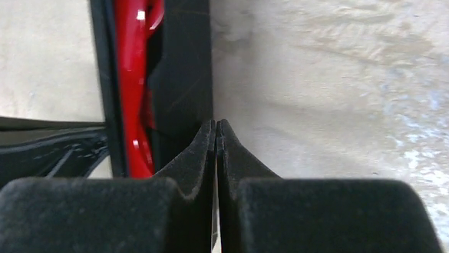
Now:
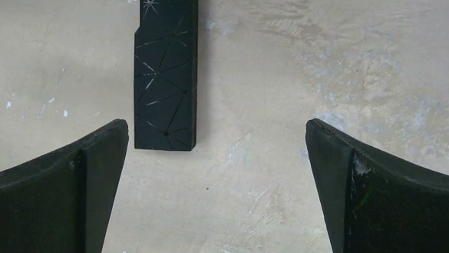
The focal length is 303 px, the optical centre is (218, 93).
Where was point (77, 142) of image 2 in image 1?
on the gripper
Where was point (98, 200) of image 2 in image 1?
on the gripper
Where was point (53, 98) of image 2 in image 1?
hidden
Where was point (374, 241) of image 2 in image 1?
on the gripper
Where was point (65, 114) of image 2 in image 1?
hidden
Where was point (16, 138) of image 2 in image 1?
hidden
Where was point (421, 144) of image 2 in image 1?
out of view
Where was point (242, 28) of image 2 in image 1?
[265, 42]
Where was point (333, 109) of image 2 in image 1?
[439, 201]
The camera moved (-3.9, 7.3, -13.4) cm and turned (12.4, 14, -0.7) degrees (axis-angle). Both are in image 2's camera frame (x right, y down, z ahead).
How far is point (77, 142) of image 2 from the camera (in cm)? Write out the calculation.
Match in image 1: it moves with the camera, so can't triangulate
Depth ≈ 11.1 cm
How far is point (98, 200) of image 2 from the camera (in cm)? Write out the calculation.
Match in image 1: it moves with the camera, so can't triangulate
Depth ≈ 11.3 cm
